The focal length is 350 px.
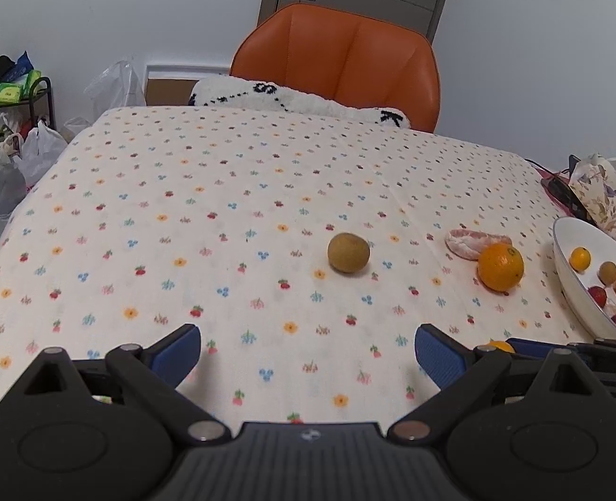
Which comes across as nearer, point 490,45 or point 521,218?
point 521,218

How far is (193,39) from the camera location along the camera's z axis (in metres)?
1.320

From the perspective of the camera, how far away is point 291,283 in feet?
0.713

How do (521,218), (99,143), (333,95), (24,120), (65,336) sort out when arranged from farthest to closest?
(24,120) > (333,95) > (521,218) > (99,143) > (65,336)

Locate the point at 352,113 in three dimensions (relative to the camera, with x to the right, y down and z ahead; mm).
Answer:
(95, -289, 701)

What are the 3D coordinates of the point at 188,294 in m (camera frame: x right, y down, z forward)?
(-0.069, 0.025, 0.193)

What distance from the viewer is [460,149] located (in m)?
0.507

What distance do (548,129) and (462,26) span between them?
0.732 metres

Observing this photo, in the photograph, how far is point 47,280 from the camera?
0.171 meters

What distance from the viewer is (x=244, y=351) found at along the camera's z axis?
0.569 feet

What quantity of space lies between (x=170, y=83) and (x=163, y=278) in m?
1.490

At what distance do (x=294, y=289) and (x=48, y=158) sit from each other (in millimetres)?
1343

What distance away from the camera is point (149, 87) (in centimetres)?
134.5

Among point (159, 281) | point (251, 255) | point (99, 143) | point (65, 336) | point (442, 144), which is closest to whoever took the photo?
point (65, 336)

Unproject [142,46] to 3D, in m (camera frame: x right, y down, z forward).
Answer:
(-0.756, -0.925, 1.269)

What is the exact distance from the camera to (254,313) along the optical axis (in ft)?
0.635

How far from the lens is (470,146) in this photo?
1.766 feet

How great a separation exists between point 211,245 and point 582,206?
20.43 inches

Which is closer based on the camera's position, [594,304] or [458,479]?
[458,479]

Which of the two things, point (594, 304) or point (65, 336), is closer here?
point (65, 336)

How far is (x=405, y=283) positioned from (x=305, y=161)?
0.565 ft

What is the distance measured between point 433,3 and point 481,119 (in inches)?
28.66

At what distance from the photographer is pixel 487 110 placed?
4.024 feet
